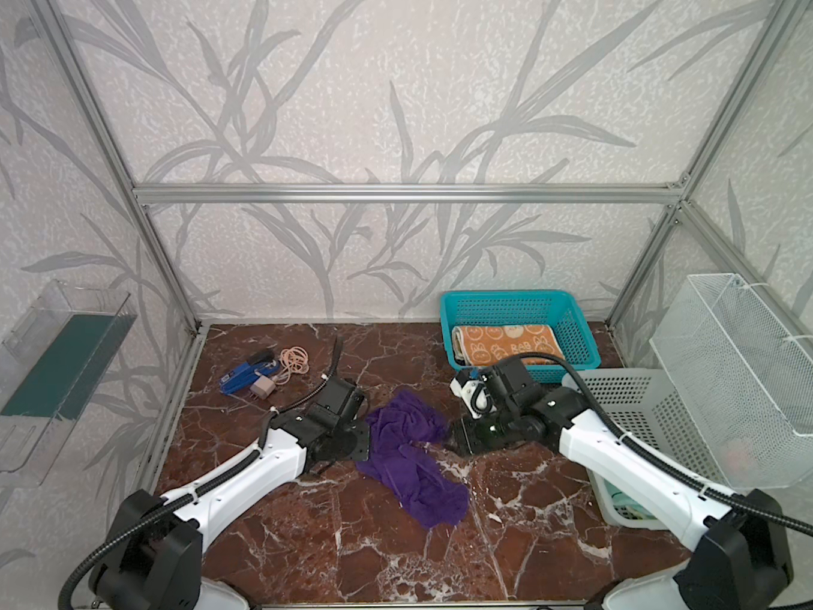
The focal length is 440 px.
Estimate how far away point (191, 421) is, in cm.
104.6
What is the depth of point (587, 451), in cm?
55.0
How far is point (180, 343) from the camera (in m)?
1.245
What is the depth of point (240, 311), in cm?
126.8
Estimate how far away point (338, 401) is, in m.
0.672
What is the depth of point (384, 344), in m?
1.203
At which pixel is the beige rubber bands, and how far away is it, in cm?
(294, 359), 114.8 cm
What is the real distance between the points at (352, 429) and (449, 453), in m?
0.300
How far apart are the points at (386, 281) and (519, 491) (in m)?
0.621
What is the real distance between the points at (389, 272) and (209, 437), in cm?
60.7
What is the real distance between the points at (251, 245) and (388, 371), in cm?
46.5
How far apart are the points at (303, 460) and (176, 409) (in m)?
0.646
